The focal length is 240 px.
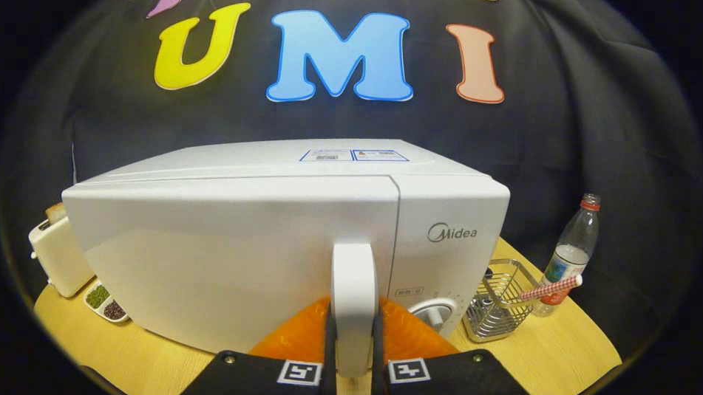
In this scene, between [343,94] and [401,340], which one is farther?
[343,94]

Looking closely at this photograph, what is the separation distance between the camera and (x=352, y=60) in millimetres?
475

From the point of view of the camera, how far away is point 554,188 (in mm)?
509

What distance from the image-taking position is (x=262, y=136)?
1.715ft

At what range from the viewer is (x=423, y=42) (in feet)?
1.513

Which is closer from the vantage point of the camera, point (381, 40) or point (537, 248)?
point (381, 40)

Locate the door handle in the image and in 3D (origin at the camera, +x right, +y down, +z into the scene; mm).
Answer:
(355, 304), at (2, 55, 99)

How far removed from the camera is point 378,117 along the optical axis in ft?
1.721

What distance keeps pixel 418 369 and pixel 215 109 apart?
2.093 feet

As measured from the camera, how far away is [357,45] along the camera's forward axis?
462 mm

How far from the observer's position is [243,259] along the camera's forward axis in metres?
0.118

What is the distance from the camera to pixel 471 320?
0.753 feet

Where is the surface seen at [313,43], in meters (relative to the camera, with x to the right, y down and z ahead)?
(-0.089, -0.417, 0.453)

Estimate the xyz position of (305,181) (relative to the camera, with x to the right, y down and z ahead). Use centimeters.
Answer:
(-2.2, -0.9, 11.3)

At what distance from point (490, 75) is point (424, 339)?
0.685 meters

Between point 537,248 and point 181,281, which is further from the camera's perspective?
point 537,248

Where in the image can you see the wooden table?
[562,360]

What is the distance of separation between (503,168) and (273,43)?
2.230 feet

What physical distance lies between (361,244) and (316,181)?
0.042 meters
